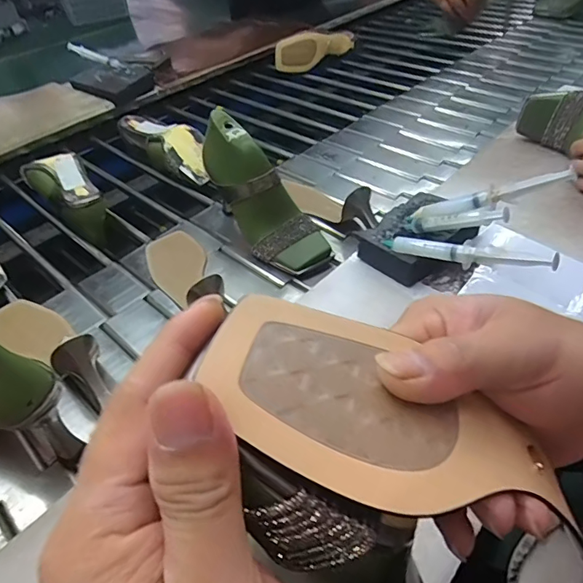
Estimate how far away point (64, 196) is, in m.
0.703
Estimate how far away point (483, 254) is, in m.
0.442
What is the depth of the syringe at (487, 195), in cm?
47.4
